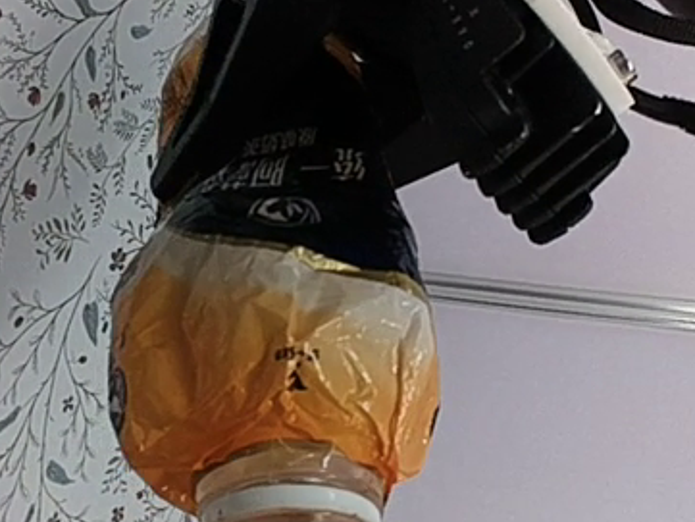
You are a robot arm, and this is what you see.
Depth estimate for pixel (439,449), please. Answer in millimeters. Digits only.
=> 808
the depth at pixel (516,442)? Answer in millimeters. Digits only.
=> 794
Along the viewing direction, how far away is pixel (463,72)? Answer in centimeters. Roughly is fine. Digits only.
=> 10
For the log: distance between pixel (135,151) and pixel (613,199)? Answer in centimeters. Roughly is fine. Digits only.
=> 51
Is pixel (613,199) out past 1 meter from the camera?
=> no
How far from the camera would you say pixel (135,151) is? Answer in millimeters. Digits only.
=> 456
